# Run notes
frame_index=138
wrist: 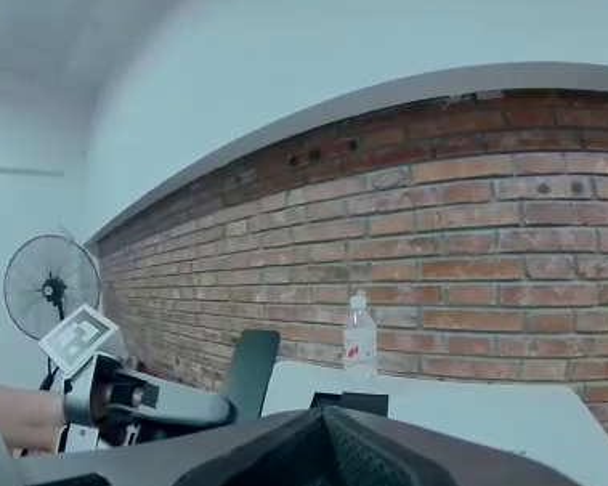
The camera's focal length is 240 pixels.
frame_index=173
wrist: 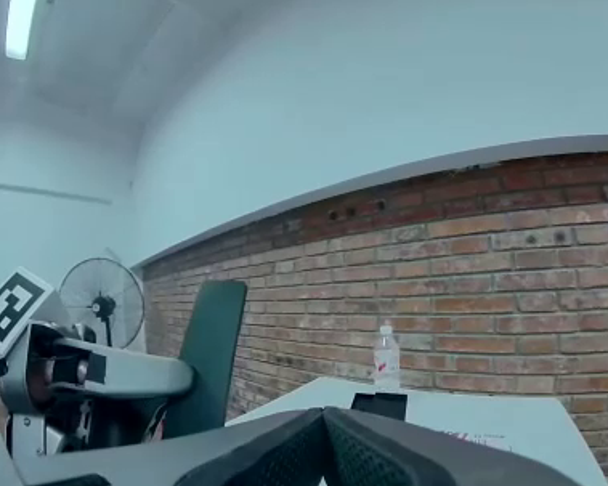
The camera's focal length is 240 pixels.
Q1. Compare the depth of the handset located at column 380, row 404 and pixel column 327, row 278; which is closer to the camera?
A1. The handset located at column 380, row 404.

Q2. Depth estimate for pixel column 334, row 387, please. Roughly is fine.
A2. 74 cm.

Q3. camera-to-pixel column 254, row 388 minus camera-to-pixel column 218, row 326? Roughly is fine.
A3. 90 cm.

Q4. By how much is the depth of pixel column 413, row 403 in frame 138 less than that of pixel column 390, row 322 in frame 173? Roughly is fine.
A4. 33 cm.

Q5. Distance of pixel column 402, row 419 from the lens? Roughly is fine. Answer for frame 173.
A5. 36 cm.

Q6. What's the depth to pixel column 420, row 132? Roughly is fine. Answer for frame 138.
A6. 56 cm.

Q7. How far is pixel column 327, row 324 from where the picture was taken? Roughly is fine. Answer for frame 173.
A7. 89 cm.

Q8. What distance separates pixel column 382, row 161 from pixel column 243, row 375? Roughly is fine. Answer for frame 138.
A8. 59 cm.

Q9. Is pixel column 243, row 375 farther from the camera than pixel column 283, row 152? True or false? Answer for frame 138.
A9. False.

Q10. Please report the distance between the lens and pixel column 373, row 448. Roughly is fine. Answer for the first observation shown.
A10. 6 cm.

